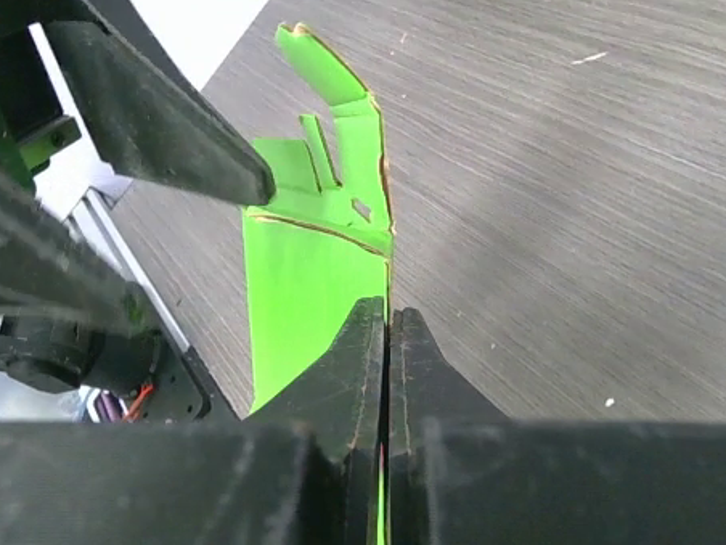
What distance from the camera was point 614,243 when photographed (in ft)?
1.214

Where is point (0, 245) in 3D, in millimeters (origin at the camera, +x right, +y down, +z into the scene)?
(-90, -7, 160)

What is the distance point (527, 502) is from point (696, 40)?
43.6 centimetres

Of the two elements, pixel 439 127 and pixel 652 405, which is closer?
pixel 652 405

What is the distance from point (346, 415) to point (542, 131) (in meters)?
0.388

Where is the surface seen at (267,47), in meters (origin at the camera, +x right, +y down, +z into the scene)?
(-0.103, -0.244, 0.677)

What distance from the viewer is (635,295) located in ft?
1.154

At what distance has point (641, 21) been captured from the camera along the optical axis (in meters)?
0.410

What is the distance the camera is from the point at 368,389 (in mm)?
92

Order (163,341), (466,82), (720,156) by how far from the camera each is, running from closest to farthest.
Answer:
(720,156), (466,82), (163,341)

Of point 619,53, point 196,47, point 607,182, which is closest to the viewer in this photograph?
point 607,182

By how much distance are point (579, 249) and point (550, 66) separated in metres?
0.149

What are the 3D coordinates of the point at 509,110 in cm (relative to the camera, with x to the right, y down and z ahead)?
(10.8, -11.9, 45.2)

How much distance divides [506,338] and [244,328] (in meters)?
0.238

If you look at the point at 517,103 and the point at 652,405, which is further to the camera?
the point at 517,103

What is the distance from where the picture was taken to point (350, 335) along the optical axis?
0.120 metres

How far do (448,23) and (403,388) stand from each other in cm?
49.2

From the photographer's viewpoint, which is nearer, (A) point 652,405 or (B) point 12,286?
(B) point 12,286

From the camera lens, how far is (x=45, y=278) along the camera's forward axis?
162 mm

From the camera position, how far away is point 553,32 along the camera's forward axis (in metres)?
0.452

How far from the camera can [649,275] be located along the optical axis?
351 mm

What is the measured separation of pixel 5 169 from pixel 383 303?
142 millimetres

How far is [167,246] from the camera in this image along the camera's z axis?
0.650 meters
